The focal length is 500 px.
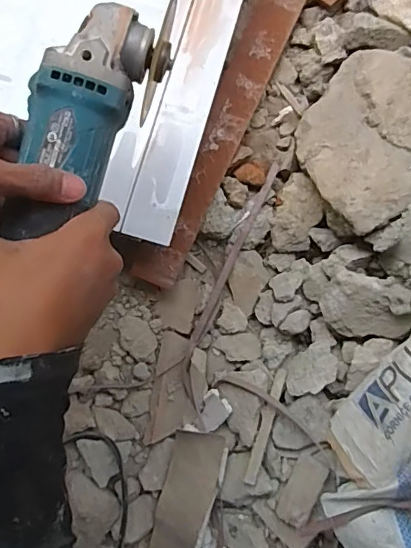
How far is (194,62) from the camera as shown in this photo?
0.514 m

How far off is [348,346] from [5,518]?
14.49 inches

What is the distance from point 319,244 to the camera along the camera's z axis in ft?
1.807

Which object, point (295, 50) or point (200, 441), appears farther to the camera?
point (295, 50)

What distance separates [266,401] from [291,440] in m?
0.049

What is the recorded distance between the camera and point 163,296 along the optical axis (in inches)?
23.47

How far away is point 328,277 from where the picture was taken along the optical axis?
21.00 inches

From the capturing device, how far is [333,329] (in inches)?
21.56

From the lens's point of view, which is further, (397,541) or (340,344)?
(340,344)

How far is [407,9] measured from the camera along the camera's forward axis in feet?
1.761

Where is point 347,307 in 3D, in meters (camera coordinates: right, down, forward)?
(0.144, 0.033, 0.503)

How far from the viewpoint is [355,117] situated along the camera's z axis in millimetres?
529

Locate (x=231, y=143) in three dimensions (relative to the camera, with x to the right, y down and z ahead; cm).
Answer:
(3.0, -15.0, 57.3)

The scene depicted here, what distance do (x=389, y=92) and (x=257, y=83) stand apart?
6.09 inches

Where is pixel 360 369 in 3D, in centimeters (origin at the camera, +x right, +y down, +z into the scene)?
(15.8, 9.7, 50.7)

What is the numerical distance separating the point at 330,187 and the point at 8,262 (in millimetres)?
332

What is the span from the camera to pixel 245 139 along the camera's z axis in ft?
1.941

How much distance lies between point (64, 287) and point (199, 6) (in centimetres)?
36.2

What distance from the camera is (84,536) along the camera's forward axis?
56.0 centimetres

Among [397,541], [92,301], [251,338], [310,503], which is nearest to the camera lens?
[92,301]

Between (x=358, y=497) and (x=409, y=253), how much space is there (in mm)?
239

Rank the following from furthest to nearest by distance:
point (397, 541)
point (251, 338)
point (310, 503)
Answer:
point (251, 338) > point (310, 503) > point (397, 541)

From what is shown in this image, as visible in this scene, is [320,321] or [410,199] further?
[320,321]
